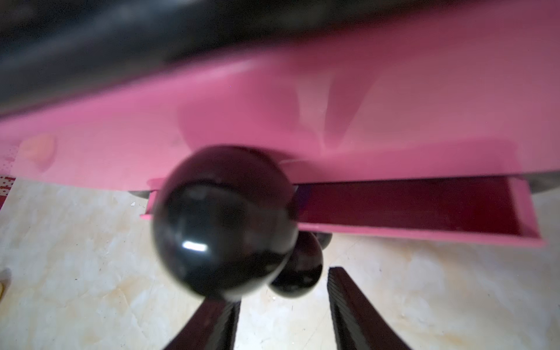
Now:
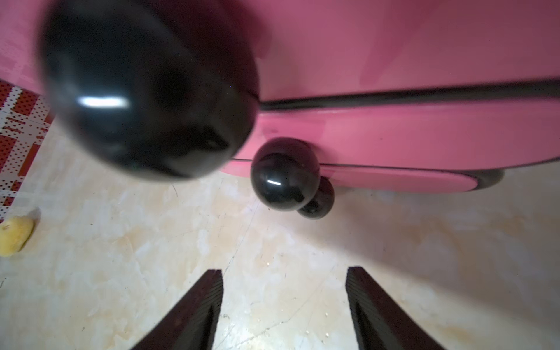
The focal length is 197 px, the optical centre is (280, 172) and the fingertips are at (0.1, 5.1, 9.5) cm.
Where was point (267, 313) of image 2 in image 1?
[278, 348]
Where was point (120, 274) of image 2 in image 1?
[115, 331]
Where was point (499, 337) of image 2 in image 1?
[486, 337]
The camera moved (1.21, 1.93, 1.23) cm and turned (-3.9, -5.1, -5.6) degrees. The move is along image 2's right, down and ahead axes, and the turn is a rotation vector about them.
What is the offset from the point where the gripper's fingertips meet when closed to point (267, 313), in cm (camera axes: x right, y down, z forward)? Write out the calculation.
Match in image 1: (278, 348)
Lens distortion: small, but non-square pixels can throw off triangulation
Depth by eye ≈ 16.8 cm
Right of the camera ≈ -1.1 cm
Down from the camera ≈ 11.3 cm
Offset = (right, down, depth) − fingertips = (-1.1, 11.3, 16.8) − (0.1, 5.1, 9.5) = (-1.2, 6.2, 7.3) cm
Between the fingers? no
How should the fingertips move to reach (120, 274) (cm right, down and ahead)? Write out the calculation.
Match in image 1: (115, 331)
Lens distortion: small
Corrected for the turn = (115, 331) rotated by (3.9, 5.1, 5.6) degrees = (137, 287)
Parallax in x = 137 − 120 = 17 px
Pixels from centre = 137 − 280 = -143 px
Depth = (focal length × move right − pixels from centre × move ahead) / parallax = (197 × 1.21 − (-143) × 1.23) / 17 = (238.37 − (-175.89)) / 17 = 414.26 / 17 = 24.4 cm
Right of the camera ≈ -19.9 cm
Down from the camera ≈ 11.8 cm
Offset = (right, down, depth) − fingertips = (-19.9, 11.8, 24.4) − (0.1, 5.1, 9.5) = (-20.0, 6.7, 14.9) cm
Between the fingers? no
